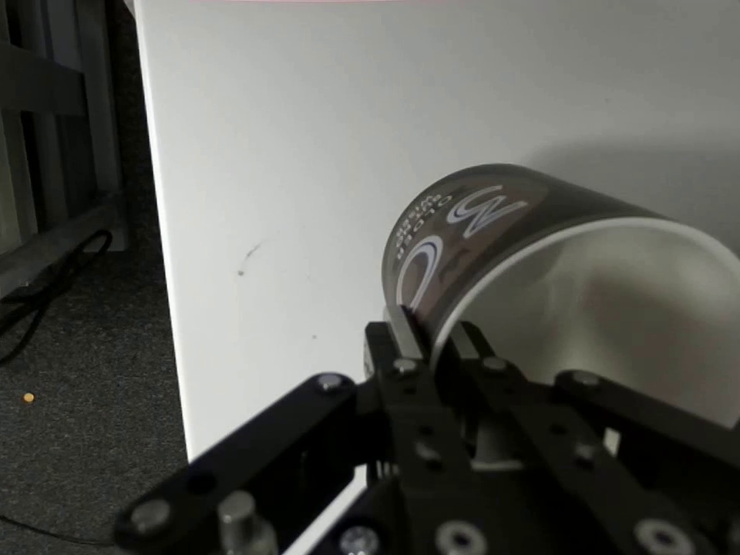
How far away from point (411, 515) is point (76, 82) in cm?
106.5

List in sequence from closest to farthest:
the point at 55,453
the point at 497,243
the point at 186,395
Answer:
the point at 497,243 < the point at 186,395 < the point at 55,453

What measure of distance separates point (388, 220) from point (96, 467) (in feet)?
4.111

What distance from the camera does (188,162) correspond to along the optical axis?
10.07 inches

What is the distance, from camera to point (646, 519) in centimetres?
7.8

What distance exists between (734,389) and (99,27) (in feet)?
3.542

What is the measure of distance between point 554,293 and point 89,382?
1207 millimetres

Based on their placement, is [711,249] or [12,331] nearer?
[711,249]

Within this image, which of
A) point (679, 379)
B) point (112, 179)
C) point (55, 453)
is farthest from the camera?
point (55, 453)

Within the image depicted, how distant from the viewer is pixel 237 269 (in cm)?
27.5

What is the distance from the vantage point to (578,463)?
0.303 feet

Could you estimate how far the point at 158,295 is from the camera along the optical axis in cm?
114.5

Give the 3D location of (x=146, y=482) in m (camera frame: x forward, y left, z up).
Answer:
(1.263, 0.555, -0.512)

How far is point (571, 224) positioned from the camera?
142mm

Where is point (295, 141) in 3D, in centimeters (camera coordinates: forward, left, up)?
(26.6, 3.8, 6.9)

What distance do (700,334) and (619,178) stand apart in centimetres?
15.5

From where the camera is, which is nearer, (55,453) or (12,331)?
(12,331)

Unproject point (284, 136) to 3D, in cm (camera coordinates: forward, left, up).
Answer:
(26.4, 4.3, 7.1)

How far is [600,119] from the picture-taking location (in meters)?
0.301

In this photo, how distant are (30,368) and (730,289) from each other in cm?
131.1

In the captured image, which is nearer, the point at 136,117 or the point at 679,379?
the point at 679,379

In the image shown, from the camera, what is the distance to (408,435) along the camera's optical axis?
9.6 cm

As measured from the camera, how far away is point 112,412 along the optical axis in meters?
1.194
